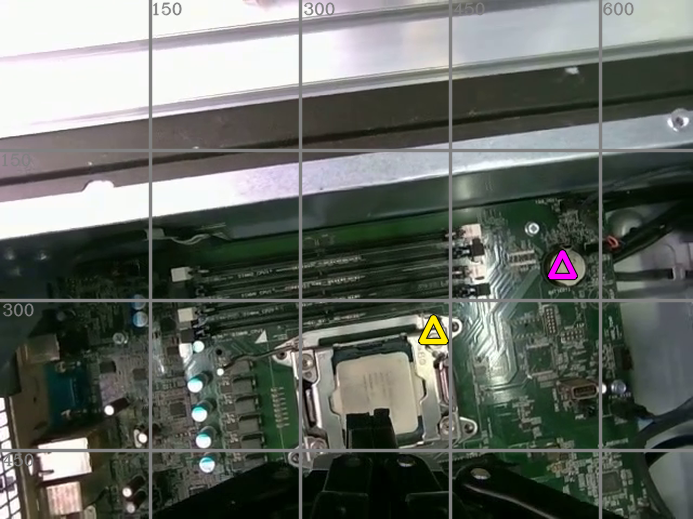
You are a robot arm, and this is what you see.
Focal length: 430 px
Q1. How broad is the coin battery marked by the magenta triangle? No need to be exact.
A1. roughly 2 cm

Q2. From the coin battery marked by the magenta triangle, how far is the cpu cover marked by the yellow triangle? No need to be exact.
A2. roughly 8 cm

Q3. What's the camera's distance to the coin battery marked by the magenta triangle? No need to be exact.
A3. roughly 23 cm

